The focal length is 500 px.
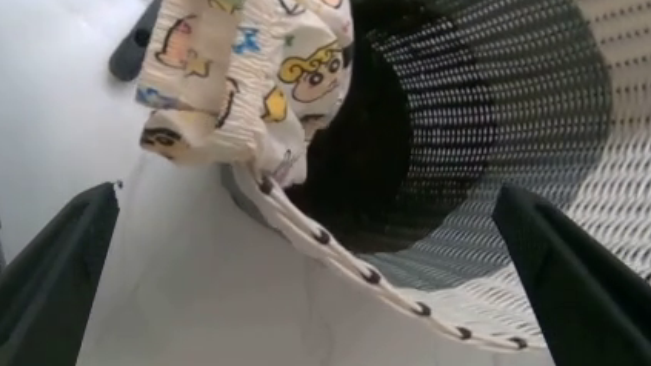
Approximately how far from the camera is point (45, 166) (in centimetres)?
60.8

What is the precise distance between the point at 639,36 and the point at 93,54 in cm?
62.4

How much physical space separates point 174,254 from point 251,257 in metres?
0.117

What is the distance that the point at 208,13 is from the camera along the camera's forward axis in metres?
0.239

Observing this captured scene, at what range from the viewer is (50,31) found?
60.0 cm

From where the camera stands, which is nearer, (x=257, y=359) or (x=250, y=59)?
(x=250, y=59)

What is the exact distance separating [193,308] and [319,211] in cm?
23.7

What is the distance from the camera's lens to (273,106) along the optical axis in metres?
0.242

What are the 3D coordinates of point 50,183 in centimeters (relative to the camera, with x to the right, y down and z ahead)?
(-35.7, 0.0, 61.2)

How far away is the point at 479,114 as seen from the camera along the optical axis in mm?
743

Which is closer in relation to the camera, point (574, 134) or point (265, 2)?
point (265, 2)

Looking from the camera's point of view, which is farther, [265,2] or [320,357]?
[320,357]

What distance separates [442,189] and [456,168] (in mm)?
39

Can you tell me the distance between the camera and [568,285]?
0.166 metres

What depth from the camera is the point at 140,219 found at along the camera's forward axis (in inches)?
26.34

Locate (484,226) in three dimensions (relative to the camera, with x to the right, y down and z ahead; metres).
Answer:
(0.186, 0.053, 0.620)

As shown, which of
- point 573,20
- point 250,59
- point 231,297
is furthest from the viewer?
point 231,297

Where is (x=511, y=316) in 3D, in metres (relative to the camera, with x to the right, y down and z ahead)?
(0.144, 0.105, 0.405)

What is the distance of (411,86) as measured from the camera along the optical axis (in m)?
0.799

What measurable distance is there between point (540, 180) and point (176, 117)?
50.8 cm

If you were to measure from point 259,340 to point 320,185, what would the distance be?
0.855 ft

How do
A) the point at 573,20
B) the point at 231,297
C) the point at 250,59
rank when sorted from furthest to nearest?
the point at 231,297 > the point at 573,20 > the point at 250,59

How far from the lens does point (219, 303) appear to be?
731mm
